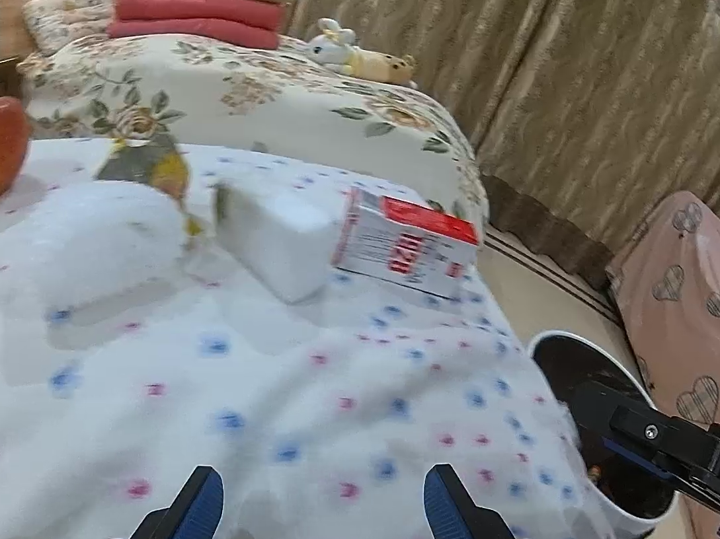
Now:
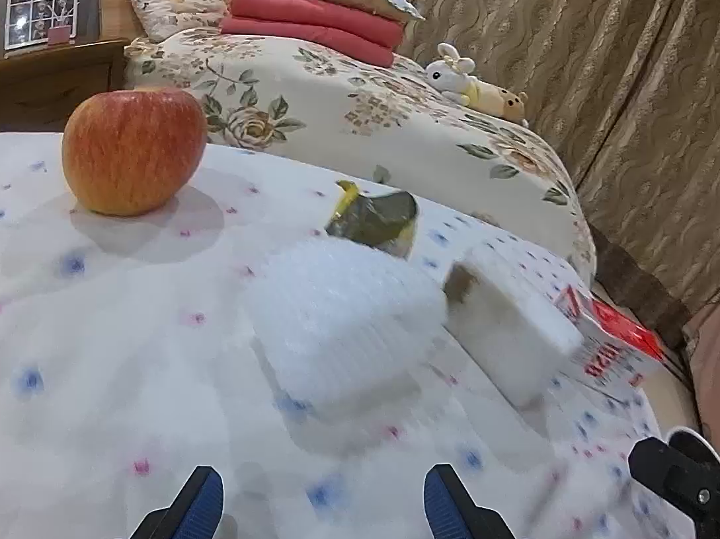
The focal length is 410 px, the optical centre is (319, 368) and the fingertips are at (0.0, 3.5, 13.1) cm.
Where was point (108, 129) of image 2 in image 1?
out of view
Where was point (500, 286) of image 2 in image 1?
[244, 189]
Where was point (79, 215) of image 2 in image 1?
out of view
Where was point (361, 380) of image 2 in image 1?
[108, 286]
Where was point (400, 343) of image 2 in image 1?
[144, 252]
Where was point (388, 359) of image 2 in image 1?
[134, 266]
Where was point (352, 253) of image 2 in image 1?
[109, 188]
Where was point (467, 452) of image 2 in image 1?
[211, 340]
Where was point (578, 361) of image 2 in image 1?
[371, 257]
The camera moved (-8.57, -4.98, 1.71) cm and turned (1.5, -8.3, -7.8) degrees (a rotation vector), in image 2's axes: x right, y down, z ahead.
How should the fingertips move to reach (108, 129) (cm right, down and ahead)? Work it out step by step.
Same point in image 1: out of view, so can't triangulate
Depth by eye ≈ 16.6 cm
Right of the camera ≈ -11.0 cm
Down from the camera ≈ -12.5 cm
Offset = (right, down, depth) − fingertips = (-11.0, -12.5, 16.6) − (0.0, 3.5, 13.1) = (-11.0, -16.0, 3.5) cm
Between the fingers? no
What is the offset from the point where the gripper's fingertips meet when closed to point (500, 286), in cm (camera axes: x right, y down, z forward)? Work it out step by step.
Same point in image 1: (244, 189)
Lens distortion: too large to triangulate
Depth by eye ≈ 18.5 cm
Right of the camera ≈ 8.9 cm
Down from the camera ≈ -4.0 cm
Offset = (right, down, depth) − fingertips = (8.9, -4.0, 18.5) − (0.0, 3.5, 13.1) = (8.9, -7.5, 5.4) cm
Between the fingers? no
